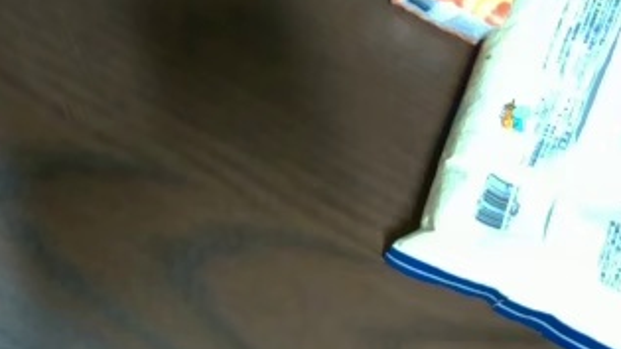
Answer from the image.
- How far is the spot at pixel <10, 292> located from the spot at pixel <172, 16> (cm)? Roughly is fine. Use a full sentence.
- Measured in 3D, the distance from the spot at pixel <10, 292> to the spot at pixel <172, 16> is 14cm.
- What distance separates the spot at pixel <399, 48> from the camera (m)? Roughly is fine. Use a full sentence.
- The spot at pixel <399, 48> has a depth from the camera of 0.34m.
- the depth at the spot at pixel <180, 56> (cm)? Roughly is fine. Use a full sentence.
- In camera coordinates, the spot at pixel <180, 56> has a depth of 29cm.
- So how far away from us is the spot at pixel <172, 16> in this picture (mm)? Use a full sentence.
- The spot at pixel <172, 16> lies at roughly 294mm from the camera.
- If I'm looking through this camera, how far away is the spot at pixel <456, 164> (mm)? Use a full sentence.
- The z-distance from the camera to the spot at pixel <456, 164> is 318mm.
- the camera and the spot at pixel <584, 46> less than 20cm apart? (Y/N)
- N
